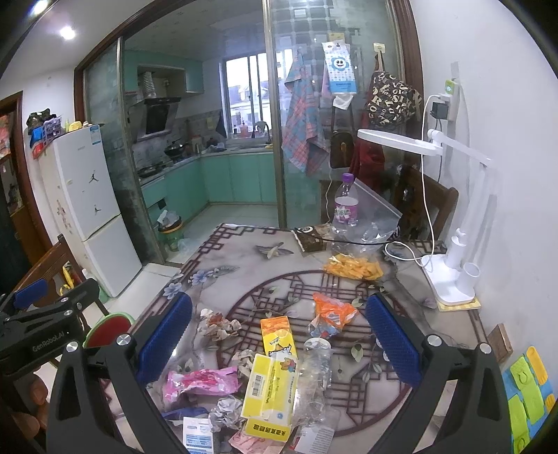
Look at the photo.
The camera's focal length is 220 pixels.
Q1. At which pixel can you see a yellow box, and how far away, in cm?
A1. (270, 381), 26.7 cm

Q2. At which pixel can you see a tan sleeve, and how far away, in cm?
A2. No tan sleeve in view, so I can't say.

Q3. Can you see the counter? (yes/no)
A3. Yes

